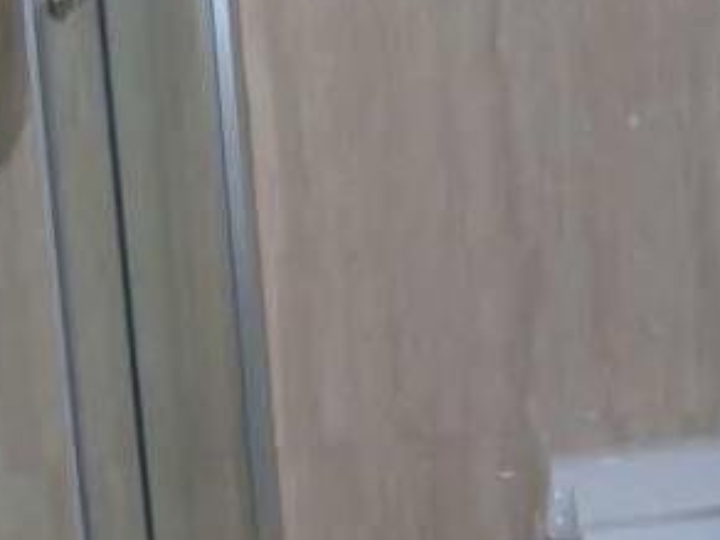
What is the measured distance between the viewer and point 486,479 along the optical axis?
1145 millimetres

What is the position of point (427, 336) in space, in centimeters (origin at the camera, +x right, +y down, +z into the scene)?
(9.7, 7.2, 114.4)

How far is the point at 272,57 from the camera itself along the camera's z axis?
1.155 metres

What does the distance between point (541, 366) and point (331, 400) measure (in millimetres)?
303

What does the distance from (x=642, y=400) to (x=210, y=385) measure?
0.607 m

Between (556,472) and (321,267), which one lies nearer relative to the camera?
(556,472)

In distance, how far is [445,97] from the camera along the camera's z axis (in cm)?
112.0

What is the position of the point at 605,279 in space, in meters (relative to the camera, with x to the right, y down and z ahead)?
(0.341, 0.011, 1.109)

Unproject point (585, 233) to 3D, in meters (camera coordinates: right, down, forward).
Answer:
(0.312, -0.038, 1.108)

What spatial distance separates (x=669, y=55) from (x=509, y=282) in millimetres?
309

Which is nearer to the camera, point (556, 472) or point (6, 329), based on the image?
point (556, 472)

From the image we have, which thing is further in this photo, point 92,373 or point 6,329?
point 6,329

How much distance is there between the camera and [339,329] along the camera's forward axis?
3.805ft

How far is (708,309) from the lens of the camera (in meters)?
1.096

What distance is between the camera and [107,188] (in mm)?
1011

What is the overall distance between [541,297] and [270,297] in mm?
388

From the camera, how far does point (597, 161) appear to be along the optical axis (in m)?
1.100

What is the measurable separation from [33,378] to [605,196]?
0.850 metres

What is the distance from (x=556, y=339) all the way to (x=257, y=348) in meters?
0.423

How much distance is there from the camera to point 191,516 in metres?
1.096

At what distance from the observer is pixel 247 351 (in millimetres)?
1147
